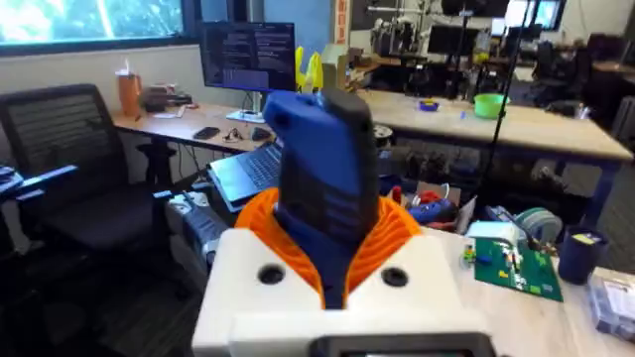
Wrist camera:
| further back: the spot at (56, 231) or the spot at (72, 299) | the spot at (72, 299) |
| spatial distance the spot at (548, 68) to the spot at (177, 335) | 6.9 meters |
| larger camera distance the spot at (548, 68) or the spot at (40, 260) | the spot at (548, 68) |
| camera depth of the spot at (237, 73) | 2.0 meters |
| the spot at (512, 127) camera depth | 2.2 meters |
